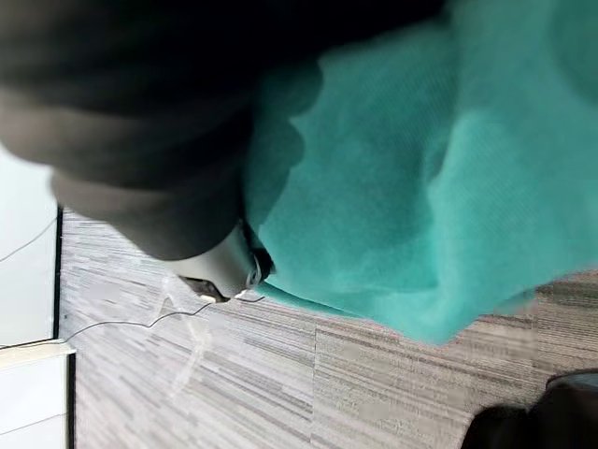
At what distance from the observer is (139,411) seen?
1.159m

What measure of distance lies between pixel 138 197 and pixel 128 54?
43mm

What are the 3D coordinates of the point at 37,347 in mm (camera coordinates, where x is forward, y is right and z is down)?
(1664, -1513, 668)

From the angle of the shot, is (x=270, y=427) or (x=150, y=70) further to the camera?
(x=270, y=427)

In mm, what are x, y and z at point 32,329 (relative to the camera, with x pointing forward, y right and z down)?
(1721, -1599, 581)

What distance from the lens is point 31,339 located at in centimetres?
171.2

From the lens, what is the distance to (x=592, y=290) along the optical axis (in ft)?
1.329

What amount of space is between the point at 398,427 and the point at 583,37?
0.664 metres

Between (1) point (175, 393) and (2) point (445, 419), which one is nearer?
(2) point (445, 419)

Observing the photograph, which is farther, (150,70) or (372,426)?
(372,426)

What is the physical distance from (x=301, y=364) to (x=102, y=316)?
124.2 cm

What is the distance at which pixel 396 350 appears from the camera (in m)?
0.578

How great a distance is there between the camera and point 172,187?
0.313ft

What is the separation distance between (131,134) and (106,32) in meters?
0.024

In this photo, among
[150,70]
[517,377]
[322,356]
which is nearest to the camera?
[150,70]

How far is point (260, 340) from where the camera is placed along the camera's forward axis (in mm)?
819

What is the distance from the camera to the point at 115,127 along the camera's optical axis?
0.077 m

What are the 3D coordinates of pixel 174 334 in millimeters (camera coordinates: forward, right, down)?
(1054, -438, 369)

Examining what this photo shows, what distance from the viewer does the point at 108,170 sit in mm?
87

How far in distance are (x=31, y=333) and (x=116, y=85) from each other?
2.344 metres

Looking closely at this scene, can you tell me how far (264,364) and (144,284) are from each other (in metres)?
0.706

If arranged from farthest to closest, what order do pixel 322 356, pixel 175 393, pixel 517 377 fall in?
pixel 175 393, pixel 322 356, pixel 517 377

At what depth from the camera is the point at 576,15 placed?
0.278 feet
